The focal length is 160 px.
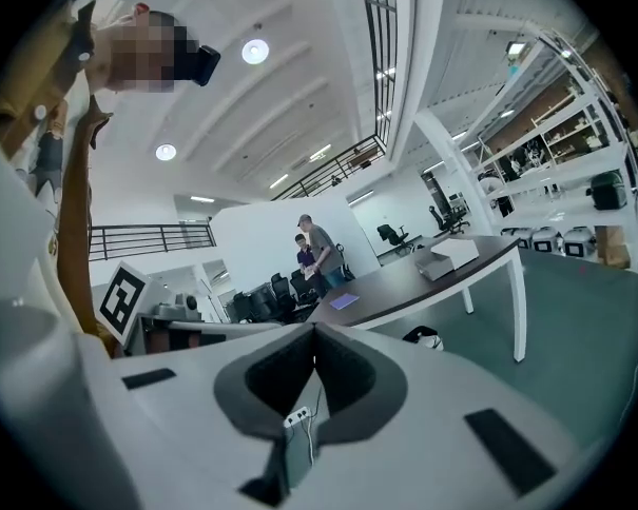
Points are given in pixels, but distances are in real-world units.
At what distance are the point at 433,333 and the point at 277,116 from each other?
7047mm

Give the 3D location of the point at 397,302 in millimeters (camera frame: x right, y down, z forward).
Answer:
(339, 211, 646)

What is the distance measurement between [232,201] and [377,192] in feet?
20.06

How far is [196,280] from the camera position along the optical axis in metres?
3.78

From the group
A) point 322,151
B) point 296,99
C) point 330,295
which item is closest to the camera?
point 330,295

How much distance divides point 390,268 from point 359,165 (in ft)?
15.66

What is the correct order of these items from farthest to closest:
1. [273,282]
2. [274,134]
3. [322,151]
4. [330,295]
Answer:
[322,151], [274,134], [273,282], [330,295]

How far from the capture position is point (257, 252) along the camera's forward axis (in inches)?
149.49

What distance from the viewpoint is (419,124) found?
1.90m

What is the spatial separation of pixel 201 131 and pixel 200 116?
0.50 meters

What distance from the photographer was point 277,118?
4632 mm

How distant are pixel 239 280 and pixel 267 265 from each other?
1.15m

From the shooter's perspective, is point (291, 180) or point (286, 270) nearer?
point (286, 270)

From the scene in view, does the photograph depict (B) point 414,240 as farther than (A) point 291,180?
No

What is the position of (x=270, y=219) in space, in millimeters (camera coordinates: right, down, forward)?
(-1149, -834, 3614)

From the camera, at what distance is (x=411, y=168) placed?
4904mm

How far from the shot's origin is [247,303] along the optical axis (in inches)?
129.36

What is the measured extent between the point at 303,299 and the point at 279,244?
135.2cm

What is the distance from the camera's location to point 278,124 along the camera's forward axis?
16.158 feet

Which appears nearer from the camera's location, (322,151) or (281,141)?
(281,141)

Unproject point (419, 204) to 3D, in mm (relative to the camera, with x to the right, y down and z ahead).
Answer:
(3575, -1747, 4994)

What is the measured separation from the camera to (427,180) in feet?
18.68

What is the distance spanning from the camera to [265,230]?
367.3 cm
